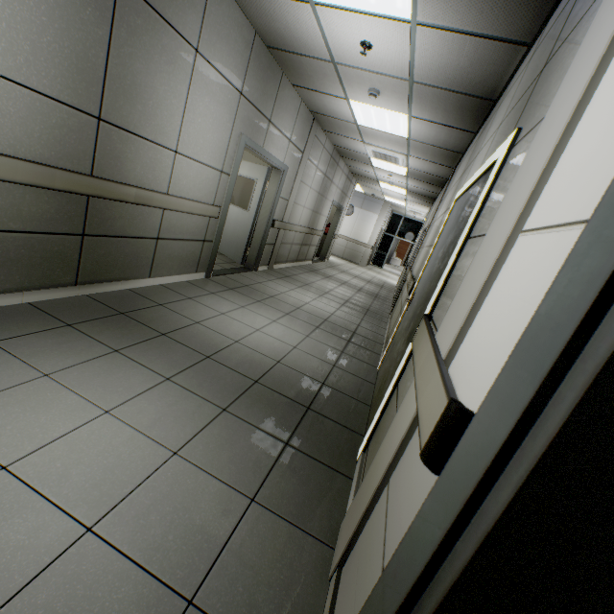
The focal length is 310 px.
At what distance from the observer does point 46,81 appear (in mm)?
2152

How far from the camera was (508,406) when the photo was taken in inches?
21.2

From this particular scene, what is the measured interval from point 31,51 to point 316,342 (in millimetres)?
3478

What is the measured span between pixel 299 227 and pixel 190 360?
19.6 feet

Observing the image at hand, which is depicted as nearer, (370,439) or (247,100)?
(370,439)

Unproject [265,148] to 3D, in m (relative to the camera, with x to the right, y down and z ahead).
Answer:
(-0.69, -2.62, 5.07)

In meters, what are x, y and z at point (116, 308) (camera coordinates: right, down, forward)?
(-1.87, 0.01, 3.02)

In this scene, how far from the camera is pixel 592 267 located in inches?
18.7

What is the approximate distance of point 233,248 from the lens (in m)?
6.68

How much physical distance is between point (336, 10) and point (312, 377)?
352 cm

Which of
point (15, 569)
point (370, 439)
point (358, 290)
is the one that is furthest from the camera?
point (358, 290)

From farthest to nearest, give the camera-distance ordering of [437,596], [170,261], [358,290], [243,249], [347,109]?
[358,290] > [243,249] > [347,109] > [170,261] > [437,596]

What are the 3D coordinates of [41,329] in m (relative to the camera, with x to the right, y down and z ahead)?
(-2.01, 0.17, 2.33)

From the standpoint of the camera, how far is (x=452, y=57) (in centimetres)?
297

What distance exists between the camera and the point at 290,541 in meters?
1.47

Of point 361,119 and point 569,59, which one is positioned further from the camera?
point 361,119

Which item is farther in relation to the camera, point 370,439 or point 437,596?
point 370,439

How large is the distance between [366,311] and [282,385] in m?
4.16

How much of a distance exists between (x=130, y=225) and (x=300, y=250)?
19.7 ft

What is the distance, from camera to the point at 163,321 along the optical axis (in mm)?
3090

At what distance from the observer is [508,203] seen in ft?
3.52

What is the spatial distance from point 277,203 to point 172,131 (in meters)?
3.10

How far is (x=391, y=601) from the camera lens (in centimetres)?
67
